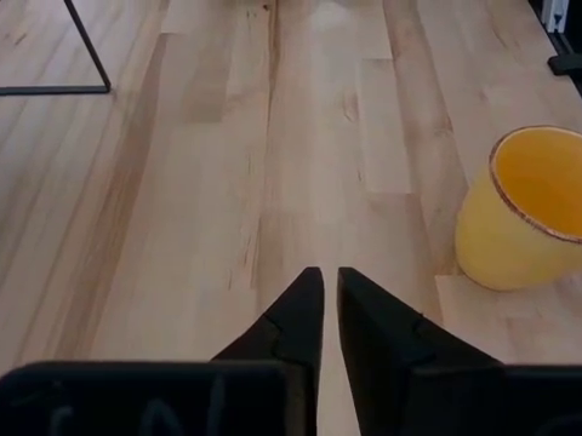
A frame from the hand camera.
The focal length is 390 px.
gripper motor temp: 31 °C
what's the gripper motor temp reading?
31 °C
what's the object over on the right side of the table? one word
Cup
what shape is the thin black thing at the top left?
It's a thin bar bent at an angle, like an L or V.
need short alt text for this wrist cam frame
A robot's black gripper points over a wooden tabletop with a yellow cup to the right.
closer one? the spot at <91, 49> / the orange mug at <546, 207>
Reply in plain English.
The orange mug is nearer.
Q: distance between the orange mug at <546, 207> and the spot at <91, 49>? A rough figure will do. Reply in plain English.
Around 0.43 m.
